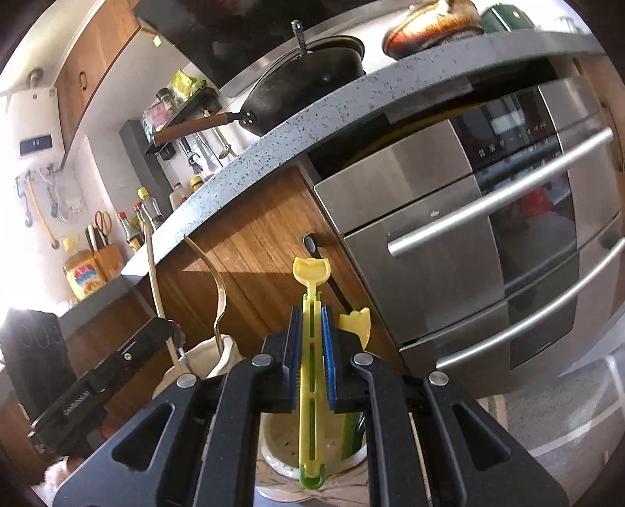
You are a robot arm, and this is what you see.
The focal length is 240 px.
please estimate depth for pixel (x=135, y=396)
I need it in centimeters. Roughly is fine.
34
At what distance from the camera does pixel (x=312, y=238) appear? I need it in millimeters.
314
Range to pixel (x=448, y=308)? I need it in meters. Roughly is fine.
0.32
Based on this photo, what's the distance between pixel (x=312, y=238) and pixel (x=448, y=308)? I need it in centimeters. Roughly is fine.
23
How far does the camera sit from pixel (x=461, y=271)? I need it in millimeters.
295
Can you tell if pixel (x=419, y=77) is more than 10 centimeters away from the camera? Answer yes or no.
yes
